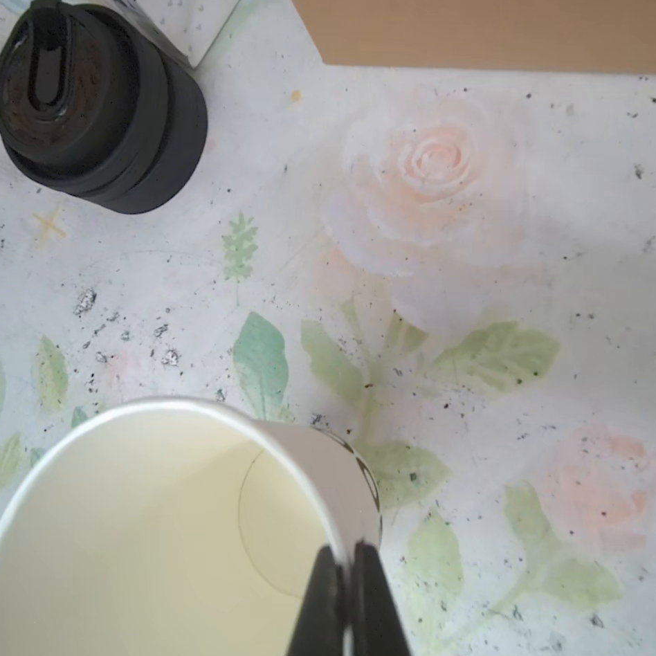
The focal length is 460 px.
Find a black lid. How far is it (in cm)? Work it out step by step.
Pixel: (95, 106)
Opposite edges: (14, 152), (108, 29)
Apparent size = sqrt((108 - 14)^2 + (152 - 29)^2) = 155 px
Real size ≈ 7.2 cm
Depth = focal length * real size / apparent size = 460 * 7.2 / 155 = 21.4 cm
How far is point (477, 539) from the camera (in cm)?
19.9
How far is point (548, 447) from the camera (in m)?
0.195
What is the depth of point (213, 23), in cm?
26.5
